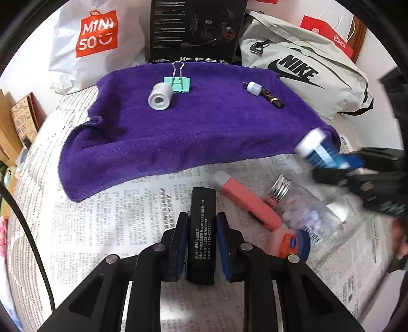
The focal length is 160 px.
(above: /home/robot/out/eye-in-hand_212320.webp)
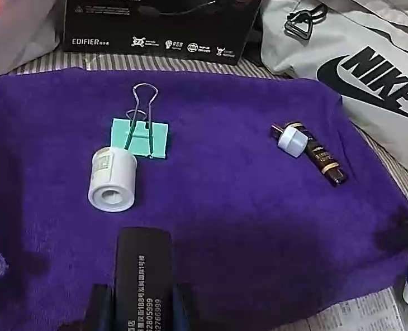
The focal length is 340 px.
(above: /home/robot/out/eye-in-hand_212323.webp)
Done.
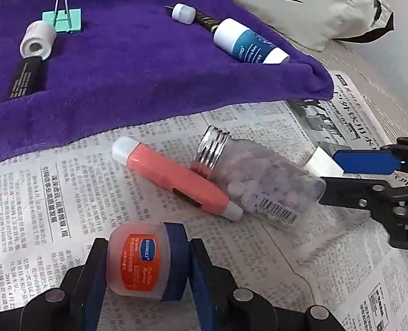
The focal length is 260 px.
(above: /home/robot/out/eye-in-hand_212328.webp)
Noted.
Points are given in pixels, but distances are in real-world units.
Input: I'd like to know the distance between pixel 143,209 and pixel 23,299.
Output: 8.4 centimetres
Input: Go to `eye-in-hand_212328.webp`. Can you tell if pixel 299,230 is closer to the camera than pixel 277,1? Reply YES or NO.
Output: YES
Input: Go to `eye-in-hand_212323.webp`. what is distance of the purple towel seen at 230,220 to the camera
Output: 24.0 centimetres
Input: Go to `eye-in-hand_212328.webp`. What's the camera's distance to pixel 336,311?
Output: 13.8 centimetres
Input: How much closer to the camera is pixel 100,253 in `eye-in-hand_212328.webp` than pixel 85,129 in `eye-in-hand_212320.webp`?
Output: 2.0 centimetres
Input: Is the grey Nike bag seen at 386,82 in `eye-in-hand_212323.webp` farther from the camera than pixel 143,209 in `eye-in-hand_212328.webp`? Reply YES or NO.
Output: YES
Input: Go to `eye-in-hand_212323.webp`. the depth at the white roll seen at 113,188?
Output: 20.0 centimetres
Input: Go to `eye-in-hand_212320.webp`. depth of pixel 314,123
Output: 20.3 centimetres
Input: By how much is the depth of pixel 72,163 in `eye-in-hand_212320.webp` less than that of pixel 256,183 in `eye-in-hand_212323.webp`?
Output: 17.2 centimetres
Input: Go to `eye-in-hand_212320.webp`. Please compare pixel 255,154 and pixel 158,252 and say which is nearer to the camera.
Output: pixel 158,252
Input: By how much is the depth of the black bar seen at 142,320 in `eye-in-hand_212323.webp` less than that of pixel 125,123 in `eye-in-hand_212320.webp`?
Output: 7.4 centimetres
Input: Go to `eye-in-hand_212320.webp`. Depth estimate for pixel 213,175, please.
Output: 14.6 centimetres
